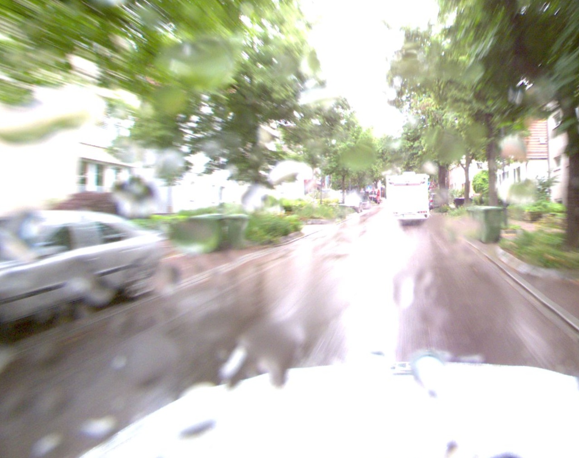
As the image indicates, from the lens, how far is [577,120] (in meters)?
6.79

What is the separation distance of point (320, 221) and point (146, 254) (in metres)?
17.8

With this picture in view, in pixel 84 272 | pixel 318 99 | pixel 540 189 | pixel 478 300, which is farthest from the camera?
pixel 540 189

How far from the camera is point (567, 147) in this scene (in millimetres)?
6959

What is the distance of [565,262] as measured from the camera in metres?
6.84

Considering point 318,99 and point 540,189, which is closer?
point 318,99

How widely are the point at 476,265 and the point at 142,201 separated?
1330cm

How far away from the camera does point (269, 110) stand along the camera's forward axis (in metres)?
17.2

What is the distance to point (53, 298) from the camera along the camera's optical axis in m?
6.30

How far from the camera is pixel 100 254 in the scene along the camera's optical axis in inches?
275

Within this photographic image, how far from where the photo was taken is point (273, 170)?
58.9 feet

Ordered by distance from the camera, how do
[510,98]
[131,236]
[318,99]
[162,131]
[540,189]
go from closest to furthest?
[131,236] → [510,98] → [162,131] → [318,99] → [540,189]

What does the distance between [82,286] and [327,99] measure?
13451 mm

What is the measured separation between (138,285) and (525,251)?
22.8 ft

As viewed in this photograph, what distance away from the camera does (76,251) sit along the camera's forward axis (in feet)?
21.6

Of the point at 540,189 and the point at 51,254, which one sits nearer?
the point at 51,254

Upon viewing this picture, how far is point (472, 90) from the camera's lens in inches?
387

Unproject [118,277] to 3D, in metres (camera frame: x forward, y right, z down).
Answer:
(7.35, -2.34, 0.67)

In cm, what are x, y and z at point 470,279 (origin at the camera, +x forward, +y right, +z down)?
(746, 325, 91)

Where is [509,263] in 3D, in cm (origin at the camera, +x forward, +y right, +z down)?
(819, 443, 73)

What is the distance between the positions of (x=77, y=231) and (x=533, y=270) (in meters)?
7.13

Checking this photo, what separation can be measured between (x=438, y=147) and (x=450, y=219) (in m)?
4.66

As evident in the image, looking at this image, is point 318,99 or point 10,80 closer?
point 10,80
